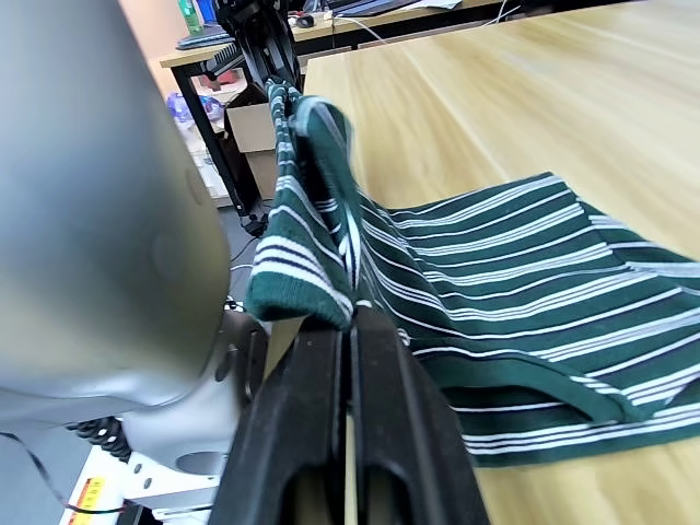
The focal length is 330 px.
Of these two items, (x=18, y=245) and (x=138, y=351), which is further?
(x=138, y=351)

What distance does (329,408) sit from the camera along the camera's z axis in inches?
2.50

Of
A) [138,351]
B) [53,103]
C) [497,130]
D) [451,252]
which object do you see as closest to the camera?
[53,103]

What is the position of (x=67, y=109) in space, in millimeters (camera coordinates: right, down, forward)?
(-93, -58, 109)

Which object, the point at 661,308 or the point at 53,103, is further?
the point at 661,308

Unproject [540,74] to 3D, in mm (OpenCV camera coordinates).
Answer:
(284, -312, 494)

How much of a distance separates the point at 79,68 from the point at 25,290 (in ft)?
0.257

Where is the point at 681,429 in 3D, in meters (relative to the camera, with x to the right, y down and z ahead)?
(0.160, 0.070, 0.156)

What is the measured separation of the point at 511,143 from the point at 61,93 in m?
0.391

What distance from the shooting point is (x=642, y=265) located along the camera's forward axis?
0.684ft

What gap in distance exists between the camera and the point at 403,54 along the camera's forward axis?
2.297ft

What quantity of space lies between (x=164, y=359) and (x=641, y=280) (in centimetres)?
26.5

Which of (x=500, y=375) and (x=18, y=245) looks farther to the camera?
(x=500, y=375)

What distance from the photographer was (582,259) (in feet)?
0.733

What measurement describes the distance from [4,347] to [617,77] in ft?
2.145

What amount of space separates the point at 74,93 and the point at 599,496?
263 mm

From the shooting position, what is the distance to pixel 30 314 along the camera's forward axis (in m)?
0.105

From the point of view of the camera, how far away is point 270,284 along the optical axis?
0.076m

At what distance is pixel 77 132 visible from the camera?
0.111 meters

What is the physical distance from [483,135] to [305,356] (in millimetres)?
415

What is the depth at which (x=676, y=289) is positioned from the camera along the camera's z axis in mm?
191

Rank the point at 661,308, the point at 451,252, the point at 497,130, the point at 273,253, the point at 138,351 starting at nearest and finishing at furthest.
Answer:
1. the point at 273,253
2. the point at 138,351
3. the point at 661,308
4. the point at 451,252
5. the point at 497,130

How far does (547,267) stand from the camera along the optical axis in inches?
8.93
